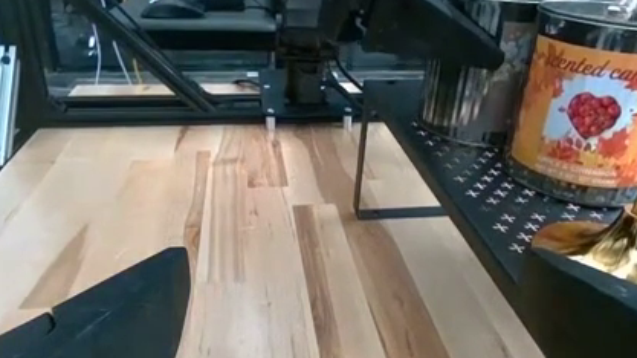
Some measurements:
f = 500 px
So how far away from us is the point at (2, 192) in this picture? around 50.8 cm
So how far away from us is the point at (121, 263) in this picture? around 41.1 cm
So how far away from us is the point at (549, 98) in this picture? around 24.4 cm
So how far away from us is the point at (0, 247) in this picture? around 42.4 cm
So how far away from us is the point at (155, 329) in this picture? around 8.7 cm
